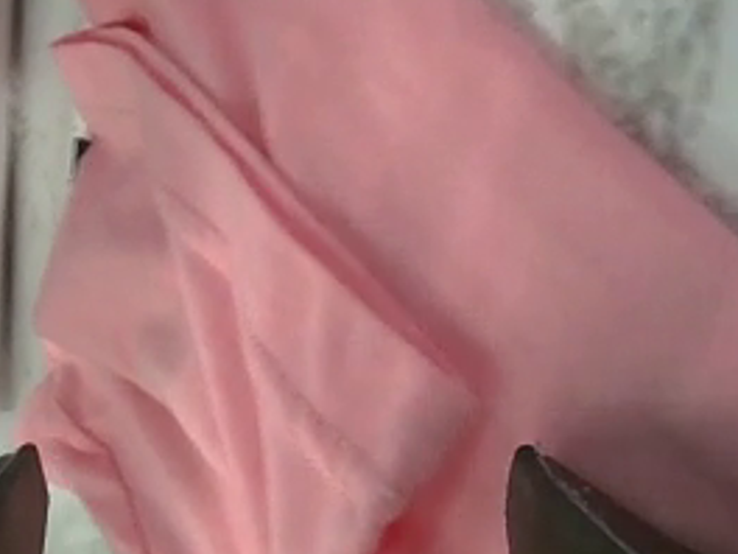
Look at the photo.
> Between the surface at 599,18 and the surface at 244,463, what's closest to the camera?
The surface at 599,18.
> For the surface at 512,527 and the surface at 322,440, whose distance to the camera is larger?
The surface at 322,440.
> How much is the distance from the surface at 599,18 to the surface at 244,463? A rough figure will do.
11 centimeters.
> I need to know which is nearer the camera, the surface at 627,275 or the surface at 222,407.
The surface at 627,275.
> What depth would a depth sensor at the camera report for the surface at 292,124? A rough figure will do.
19 centimeters.
